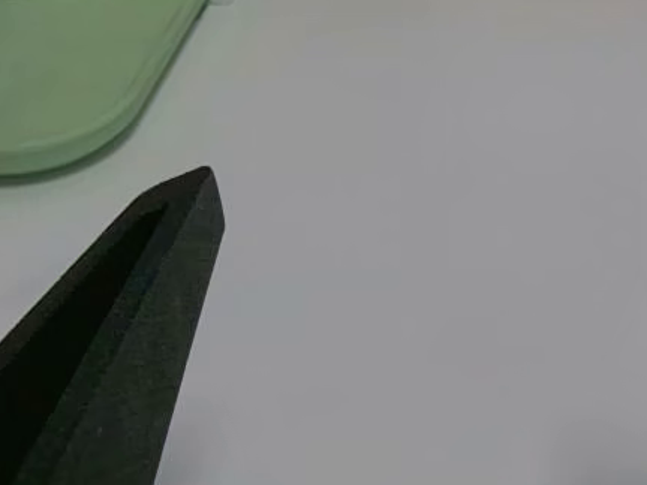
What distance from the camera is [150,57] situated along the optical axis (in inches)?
11.92

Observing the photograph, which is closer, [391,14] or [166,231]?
[166,231]

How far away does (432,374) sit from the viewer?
22.5cm

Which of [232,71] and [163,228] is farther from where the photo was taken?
[232,71]

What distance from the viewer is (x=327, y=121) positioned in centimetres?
29.5

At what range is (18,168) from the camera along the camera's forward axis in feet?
0.892

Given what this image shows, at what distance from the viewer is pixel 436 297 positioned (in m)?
0.243

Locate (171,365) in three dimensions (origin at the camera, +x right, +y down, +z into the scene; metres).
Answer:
(-0.015, 0.013, 0.107)

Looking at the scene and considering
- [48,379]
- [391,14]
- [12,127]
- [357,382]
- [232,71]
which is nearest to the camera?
[48,379]

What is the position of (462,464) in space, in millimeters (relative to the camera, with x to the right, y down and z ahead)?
(30, 48, 207)

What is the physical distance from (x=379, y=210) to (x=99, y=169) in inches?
3.03

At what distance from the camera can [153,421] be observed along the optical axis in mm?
101

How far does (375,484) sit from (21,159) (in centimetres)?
13.1

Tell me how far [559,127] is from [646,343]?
88mm

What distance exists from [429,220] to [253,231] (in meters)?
0.046

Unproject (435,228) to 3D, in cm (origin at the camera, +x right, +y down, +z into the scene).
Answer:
(3.1, -0.4, 26.1)

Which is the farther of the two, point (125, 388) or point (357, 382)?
point (357, 382)

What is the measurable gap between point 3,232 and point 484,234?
0.398ft

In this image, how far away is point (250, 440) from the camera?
214mm

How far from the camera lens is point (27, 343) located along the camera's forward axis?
92mm

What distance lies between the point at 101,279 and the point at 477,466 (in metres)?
0.126

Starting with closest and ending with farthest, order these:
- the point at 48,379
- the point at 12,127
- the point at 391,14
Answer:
the point at 48,379 < the point at 12,127 < the point at 391,14

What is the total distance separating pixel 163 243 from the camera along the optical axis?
10.6cm
